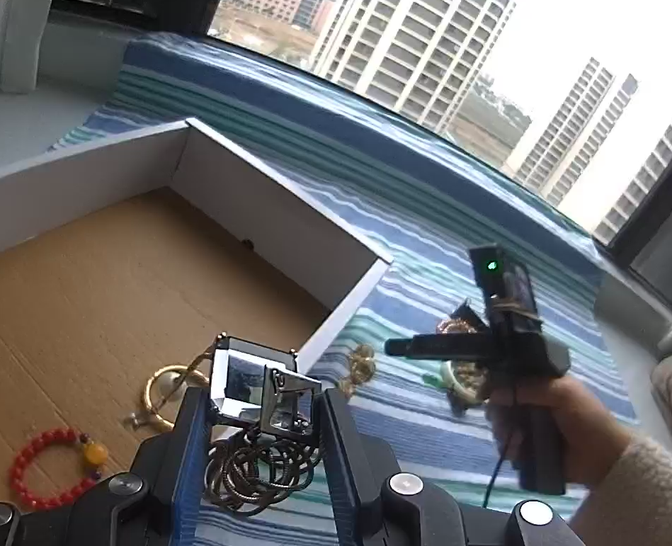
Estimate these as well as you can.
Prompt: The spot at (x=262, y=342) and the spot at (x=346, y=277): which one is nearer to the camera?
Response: The spot at (x=262, y=342).

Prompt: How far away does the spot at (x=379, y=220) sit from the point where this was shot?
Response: 78.1 cm.

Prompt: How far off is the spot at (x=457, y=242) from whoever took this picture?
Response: 89.0 cm.

